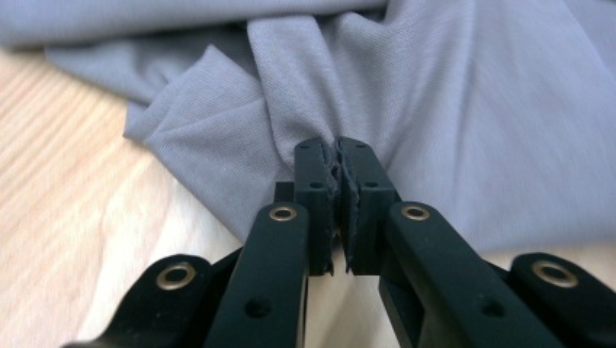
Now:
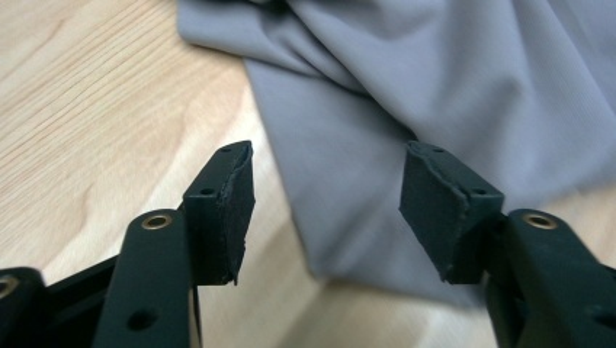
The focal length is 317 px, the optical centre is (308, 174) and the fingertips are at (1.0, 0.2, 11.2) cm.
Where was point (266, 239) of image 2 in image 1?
out of view
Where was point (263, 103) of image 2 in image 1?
[187, 185]
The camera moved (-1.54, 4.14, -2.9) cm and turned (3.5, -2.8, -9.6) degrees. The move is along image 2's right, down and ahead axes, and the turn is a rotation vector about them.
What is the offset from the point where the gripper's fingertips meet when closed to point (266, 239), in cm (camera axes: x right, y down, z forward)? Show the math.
Match in image 1: out of view, so can't triangulate
Depth by eye ≈ 12.6 cm
Right of the camera = (x - centre x) × depth / focal length = (266 - 308) × 12.6 / 317 = -1.7 cm
Down from the camera = (y - centre y) × depth / focal length = (239 - 174) × 12.6 / 317 = 2.6 cm
From the fingertips = (right, down, depth) - fingertips = (-1.7, 2.6, 12.6) - (1.0, 0.2, 11.2) = (-2.7, 2.4, 1.4) cm
Would the fingertips close on that exact spot? no
